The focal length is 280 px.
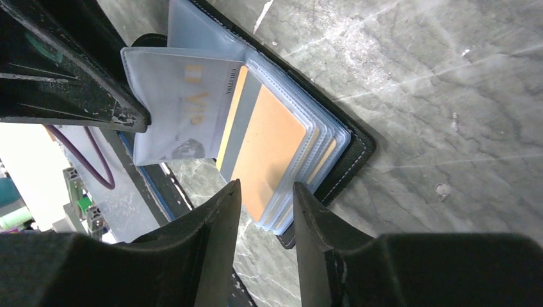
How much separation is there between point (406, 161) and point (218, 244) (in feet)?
0.277

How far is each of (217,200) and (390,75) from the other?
0.085m

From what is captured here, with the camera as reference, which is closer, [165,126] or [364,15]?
[364,15]

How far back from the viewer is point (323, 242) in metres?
0.067

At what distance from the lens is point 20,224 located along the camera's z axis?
2.070m

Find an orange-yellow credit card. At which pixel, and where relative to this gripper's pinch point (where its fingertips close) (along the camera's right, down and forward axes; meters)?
(269,147), offset (0.002, -0.021, -0.003)

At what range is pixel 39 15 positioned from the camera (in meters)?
0.122

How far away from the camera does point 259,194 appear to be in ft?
0.548

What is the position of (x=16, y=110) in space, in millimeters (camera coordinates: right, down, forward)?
(-133, -21, 141)

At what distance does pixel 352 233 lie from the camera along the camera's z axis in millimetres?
78

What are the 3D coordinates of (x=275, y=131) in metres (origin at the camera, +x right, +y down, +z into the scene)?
(0.000, -0.010, 0.139)

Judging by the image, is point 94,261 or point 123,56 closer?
point 94,261

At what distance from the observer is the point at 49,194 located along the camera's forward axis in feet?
7.195

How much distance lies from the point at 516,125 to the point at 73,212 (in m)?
1.081

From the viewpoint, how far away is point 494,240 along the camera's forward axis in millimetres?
33

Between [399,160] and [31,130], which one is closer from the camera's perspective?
[399,160]

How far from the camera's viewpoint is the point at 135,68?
0.135m

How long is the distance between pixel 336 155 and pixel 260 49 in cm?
7.2
